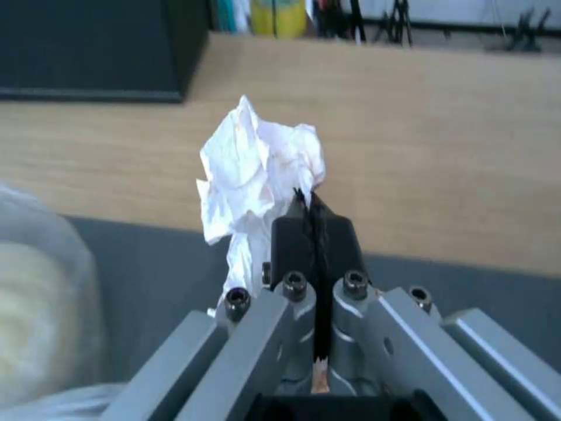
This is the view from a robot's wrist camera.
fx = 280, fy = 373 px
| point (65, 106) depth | 0.266 meters |
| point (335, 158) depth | 0.232 meters |
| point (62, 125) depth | 0.249 meters |
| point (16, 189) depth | 0.208 meters |
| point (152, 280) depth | 0.169 meters |
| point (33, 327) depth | 0.120 meters |
